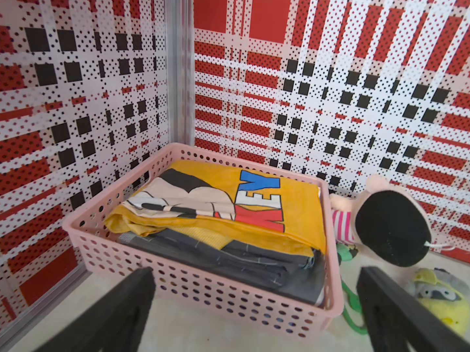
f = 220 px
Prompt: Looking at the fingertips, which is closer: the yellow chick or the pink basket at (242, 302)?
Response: the pink basket

